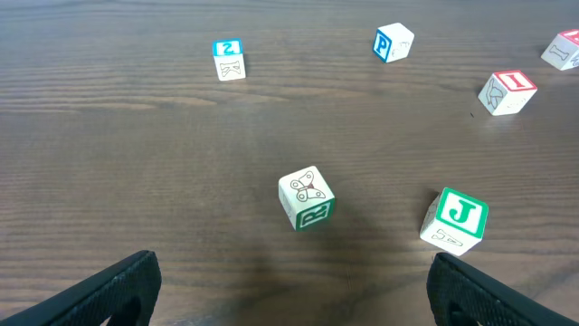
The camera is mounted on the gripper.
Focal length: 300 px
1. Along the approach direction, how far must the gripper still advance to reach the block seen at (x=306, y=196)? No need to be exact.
10 cm
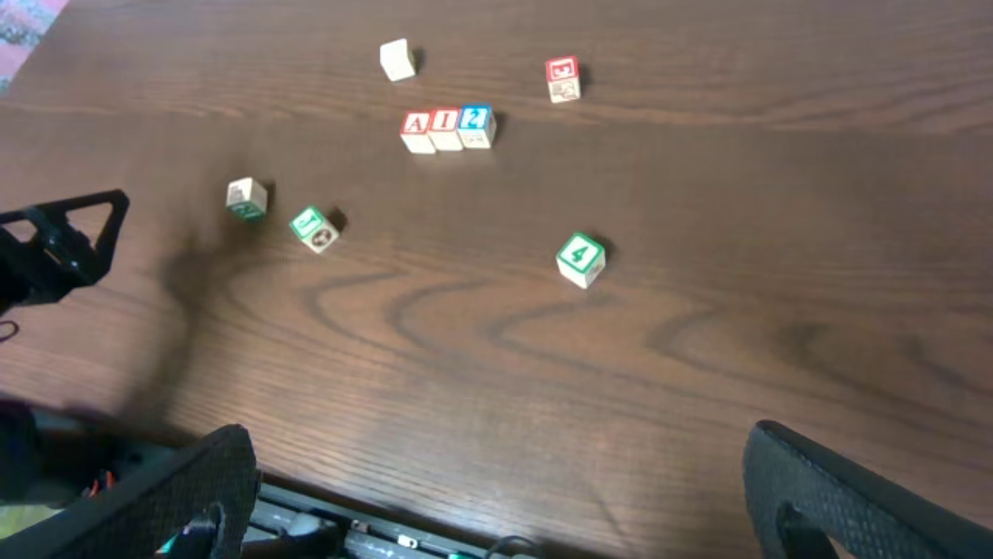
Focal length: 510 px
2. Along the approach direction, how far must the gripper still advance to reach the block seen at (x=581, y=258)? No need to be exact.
31 cm
